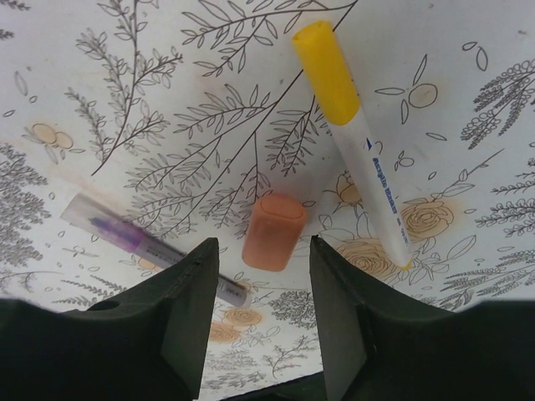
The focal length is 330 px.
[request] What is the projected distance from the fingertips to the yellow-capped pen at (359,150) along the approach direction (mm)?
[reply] Around 9 mm forward.
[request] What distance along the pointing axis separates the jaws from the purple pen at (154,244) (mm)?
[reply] Around 17 mm to go.
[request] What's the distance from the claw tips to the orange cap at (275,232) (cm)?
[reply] I estimate 1.1 cm.
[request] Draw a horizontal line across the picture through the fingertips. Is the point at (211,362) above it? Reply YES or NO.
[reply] NO.
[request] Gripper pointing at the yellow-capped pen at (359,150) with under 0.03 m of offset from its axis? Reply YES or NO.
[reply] NO.
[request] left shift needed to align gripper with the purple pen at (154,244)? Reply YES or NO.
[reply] YES.
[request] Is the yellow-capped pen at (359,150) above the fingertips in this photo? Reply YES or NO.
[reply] YES.
